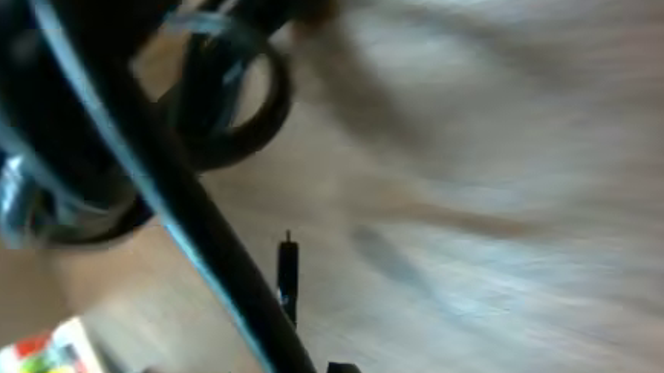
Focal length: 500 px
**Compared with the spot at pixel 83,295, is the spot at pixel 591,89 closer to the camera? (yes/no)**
yes

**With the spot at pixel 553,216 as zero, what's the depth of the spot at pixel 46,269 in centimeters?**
76.8 centimeters farther.

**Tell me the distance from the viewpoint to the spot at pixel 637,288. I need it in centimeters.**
Its depth is about 10.9 centimeters.

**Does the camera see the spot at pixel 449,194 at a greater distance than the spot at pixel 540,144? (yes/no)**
yes

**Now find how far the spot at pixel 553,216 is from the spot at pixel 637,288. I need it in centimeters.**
That's roughly 2.3 centimeters.

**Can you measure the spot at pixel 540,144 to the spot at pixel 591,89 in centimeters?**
Looks like 1.7 centimeters.

